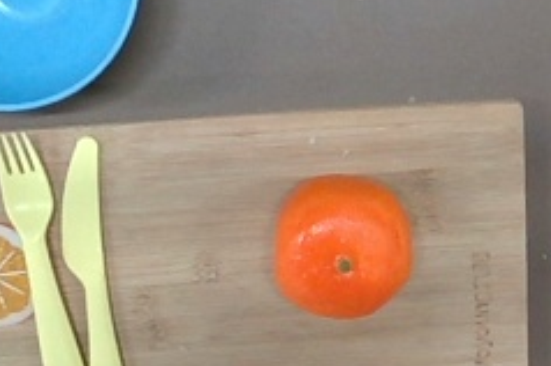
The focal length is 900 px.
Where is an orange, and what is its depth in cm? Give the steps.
Position in the image: (343, 232)
Endpoints: (344, 177), (344, 316)
Apparent size = 316 − 177 = 139 px
True size ≈ 7.1 cm
Distance from the camera = focal length × true size ÷ apparent size = 900 × 7.1 ÷ 139 = 46.0 cm
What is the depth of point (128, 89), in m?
0.486
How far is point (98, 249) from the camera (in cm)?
48.7
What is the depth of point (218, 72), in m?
0.487
